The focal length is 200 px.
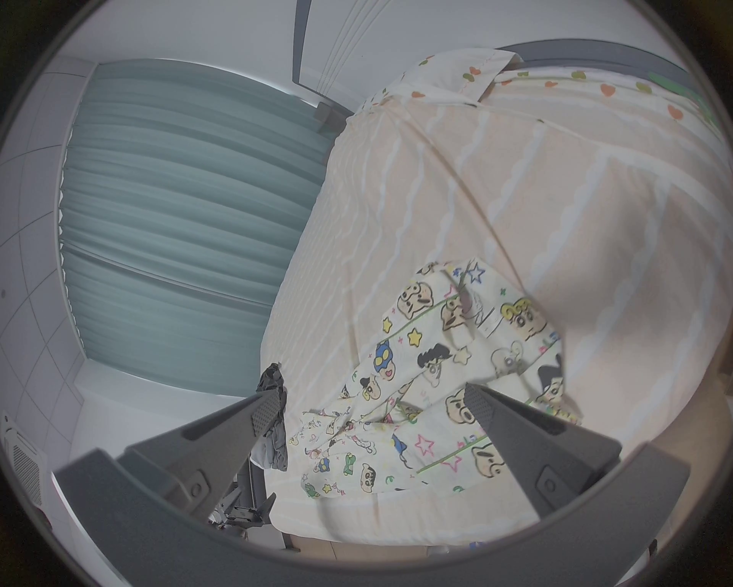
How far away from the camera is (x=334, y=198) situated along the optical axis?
2.361 feet

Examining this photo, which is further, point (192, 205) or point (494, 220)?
point (192, 205)

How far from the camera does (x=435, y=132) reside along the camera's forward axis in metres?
0.23

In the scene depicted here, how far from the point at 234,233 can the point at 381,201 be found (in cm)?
150.1

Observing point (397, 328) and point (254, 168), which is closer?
point (397, 328)

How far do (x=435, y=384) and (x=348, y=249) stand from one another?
380 mm

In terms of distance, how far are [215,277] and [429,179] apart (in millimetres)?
1834

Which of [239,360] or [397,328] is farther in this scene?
[239,360]

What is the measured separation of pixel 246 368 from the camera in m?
2.07

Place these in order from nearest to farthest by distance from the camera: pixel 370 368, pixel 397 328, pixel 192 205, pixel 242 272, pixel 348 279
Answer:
pixel 397 328 → pixel 370 368 → pixel 348 279 → pixel 192 205 → pixel 242 272

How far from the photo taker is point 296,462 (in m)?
0.51

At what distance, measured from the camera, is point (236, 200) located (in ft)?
4.05

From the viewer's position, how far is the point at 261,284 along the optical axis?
5.442 ft

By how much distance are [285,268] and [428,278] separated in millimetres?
1652

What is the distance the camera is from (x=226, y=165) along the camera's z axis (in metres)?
1.08

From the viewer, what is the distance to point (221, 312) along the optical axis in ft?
5.29

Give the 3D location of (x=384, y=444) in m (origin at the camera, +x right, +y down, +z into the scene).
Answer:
(0.027, 0.218, 0.246)

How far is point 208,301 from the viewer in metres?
1.52

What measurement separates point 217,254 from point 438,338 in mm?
1778

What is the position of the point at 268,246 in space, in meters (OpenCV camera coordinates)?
(-0.808, -0.397, 1.520)

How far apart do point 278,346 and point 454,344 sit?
1020mm

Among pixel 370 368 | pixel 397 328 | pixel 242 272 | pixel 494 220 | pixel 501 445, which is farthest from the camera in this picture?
pixel 242 272

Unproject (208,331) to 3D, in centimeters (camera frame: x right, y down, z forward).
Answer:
(-158.4, 37.9, 164.8)
